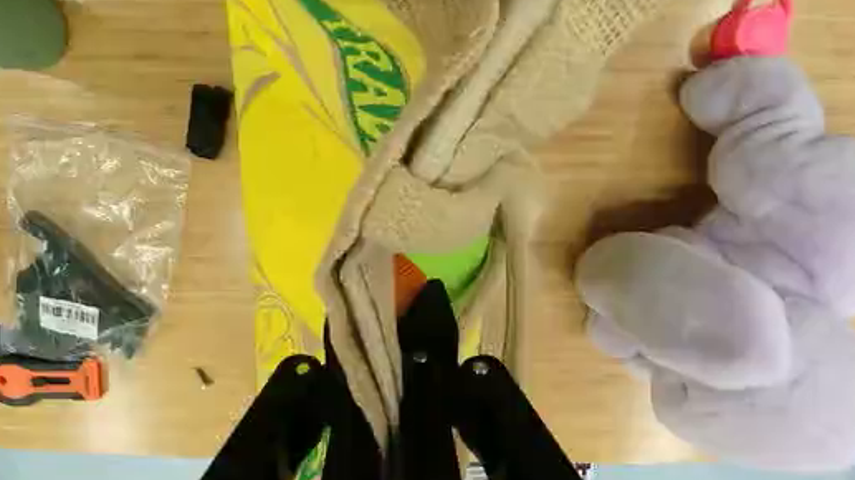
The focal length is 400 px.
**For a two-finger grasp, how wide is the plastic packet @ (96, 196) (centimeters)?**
15.5 centimeters

